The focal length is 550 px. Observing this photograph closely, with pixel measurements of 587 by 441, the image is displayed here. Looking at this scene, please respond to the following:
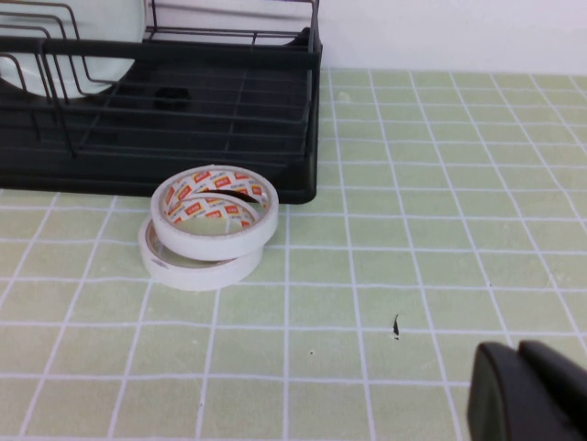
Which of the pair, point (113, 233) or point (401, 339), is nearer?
point (401, 339)

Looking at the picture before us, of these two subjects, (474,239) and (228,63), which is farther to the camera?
(474,239)

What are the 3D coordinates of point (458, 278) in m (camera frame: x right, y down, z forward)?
(0.123, 0.034, 0.412)

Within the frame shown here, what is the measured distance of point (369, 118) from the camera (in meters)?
0.575

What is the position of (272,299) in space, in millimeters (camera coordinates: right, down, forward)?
(-13, 47, 387)

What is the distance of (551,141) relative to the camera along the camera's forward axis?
0.559 meters

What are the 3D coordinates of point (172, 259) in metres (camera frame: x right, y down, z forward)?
(-0.087, 0.020, 0.410)

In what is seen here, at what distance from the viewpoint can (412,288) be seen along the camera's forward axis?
40.2 centimetres

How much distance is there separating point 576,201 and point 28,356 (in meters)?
0.446

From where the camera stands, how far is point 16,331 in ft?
1.173

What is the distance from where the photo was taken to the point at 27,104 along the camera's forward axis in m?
0.507

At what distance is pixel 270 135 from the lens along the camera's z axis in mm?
502

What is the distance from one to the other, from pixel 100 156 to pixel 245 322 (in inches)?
8.08

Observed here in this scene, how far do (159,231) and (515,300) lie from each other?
25.7 cm

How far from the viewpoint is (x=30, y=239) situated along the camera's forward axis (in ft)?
1.373

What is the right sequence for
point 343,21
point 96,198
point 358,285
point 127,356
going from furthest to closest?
point 343,21 > point 96,198 > point 358,285 > point 127,356

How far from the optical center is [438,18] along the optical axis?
2.210 ft

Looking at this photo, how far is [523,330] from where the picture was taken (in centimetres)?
38.0

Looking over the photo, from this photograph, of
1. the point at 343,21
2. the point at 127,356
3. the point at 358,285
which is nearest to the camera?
the point at 127,356

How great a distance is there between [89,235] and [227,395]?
175mm

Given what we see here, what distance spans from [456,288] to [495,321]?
0.036 m

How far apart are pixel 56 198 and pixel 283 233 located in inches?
7.36
